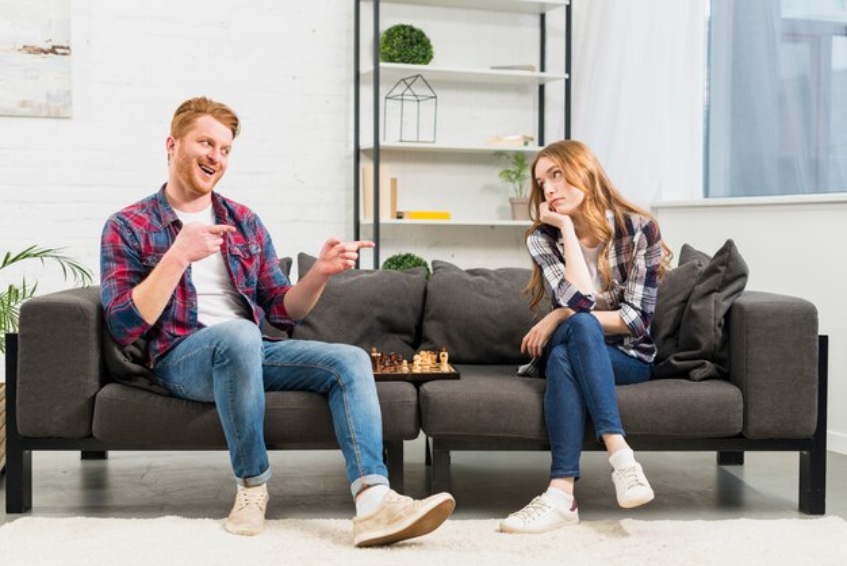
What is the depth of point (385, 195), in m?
5.066
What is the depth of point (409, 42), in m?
5.094
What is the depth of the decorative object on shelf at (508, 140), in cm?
522.1
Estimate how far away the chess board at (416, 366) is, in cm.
302.5
